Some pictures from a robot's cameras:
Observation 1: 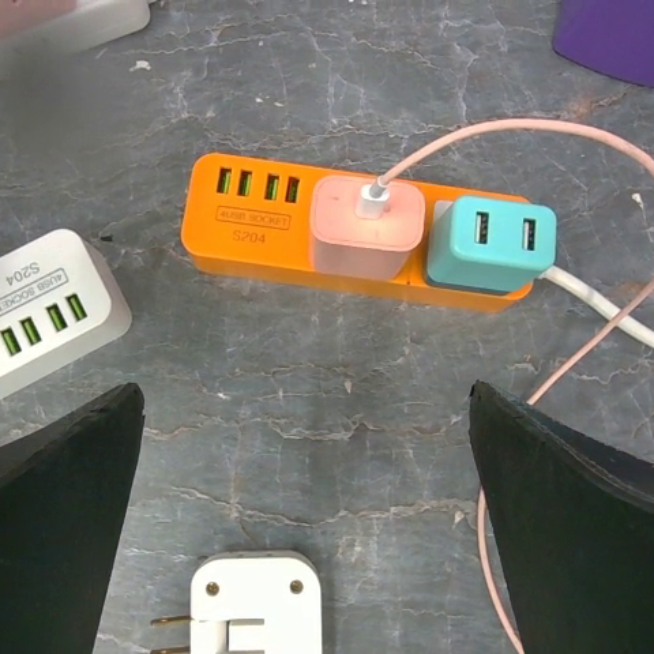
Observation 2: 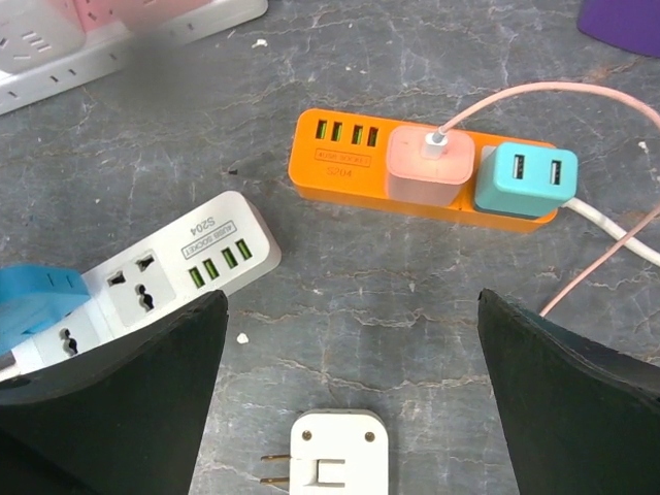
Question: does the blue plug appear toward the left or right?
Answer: left

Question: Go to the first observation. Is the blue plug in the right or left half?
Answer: right

